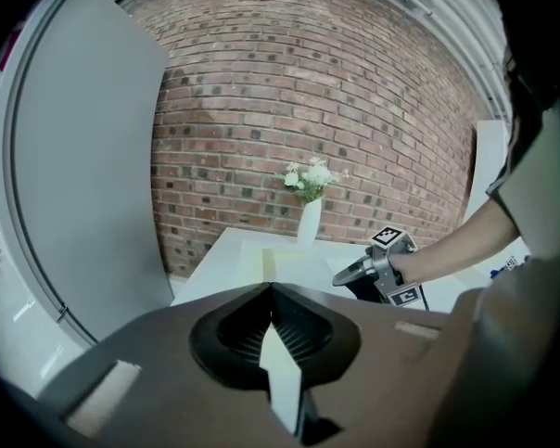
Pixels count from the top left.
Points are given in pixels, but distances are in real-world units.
What distance separates point (x=154, y=299) from point (x=341, y=212)? No need to be exact.
Approx. 40 inches
How much distance lies between point (x=239, y=134) and point (x=146, y=212), point to point? No need to be exact.
Approx. 20 inches
Estimate how far point (x=351, y=169) lies from point (x=238, y=307) in the physical scene. No need to be exact.
Approx. 26 inches
